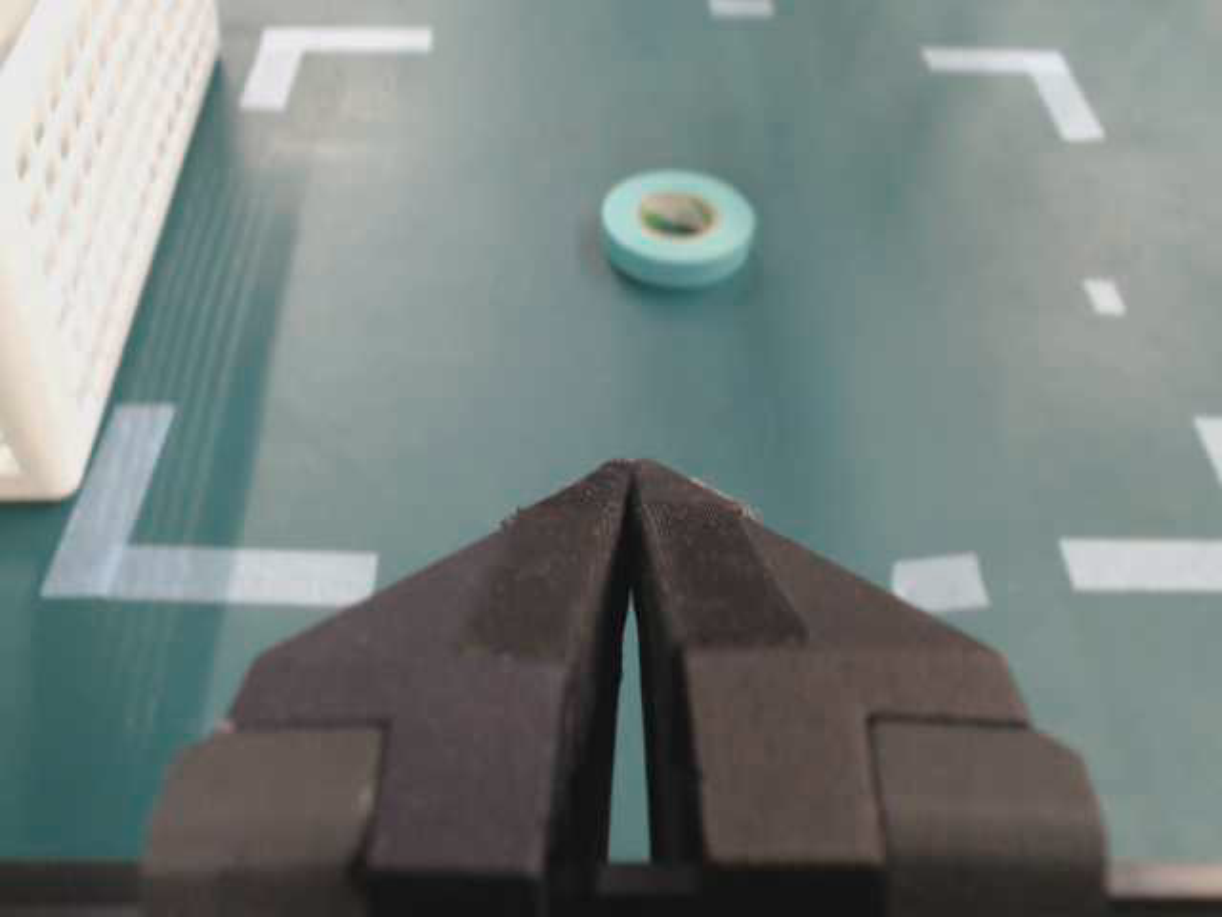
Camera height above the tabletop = 0.266 m
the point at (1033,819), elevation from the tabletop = 0.211 m
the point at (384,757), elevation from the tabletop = 0.210 m
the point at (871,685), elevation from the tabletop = 0.209 m
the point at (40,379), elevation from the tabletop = 0.043 m
